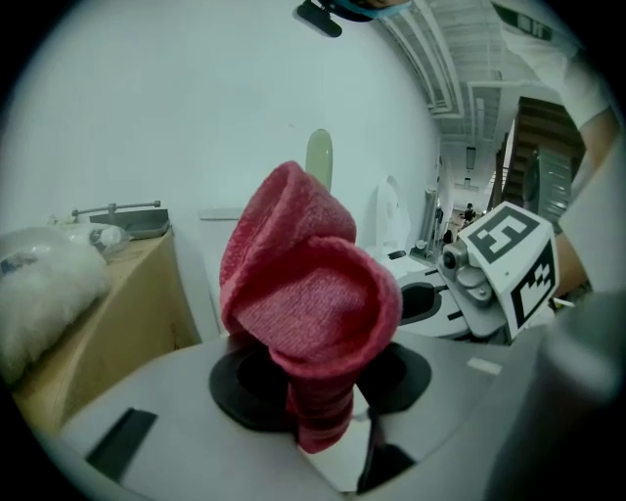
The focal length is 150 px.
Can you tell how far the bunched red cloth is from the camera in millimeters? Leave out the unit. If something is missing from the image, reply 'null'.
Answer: 63
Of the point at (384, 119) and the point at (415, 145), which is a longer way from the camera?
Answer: point at (415, 145)
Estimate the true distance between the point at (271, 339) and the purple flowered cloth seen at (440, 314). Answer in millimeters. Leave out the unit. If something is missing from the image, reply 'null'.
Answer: null
